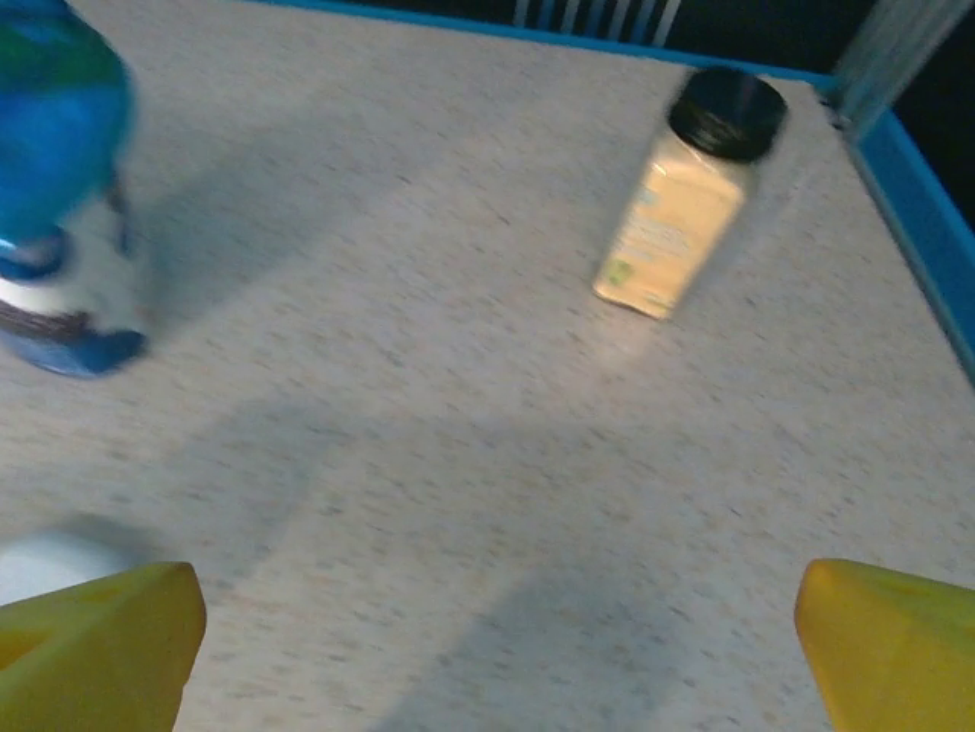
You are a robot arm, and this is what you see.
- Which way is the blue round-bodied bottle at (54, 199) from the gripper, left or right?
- Left
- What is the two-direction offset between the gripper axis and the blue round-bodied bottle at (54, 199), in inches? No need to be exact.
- 5 in left; 2 in up
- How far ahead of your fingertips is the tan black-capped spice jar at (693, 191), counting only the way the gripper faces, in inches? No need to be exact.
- 7 in
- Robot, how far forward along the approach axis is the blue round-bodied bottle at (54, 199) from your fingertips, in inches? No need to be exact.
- 4 in
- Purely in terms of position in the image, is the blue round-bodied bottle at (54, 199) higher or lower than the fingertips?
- Higher
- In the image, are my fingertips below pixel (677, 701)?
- No
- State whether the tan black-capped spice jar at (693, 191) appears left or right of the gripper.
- Right
